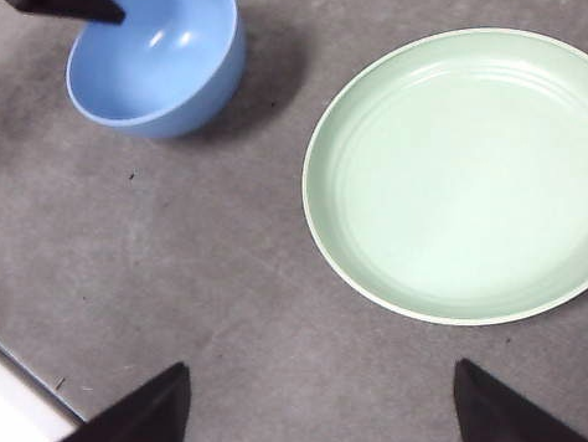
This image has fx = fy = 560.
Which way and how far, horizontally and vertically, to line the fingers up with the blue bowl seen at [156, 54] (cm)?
13.5 to the left, then 5.2 up

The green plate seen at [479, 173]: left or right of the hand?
right

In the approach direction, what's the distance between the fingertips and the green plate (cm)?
23.9

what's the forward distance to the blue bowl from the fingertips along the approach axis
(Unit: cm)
38.3

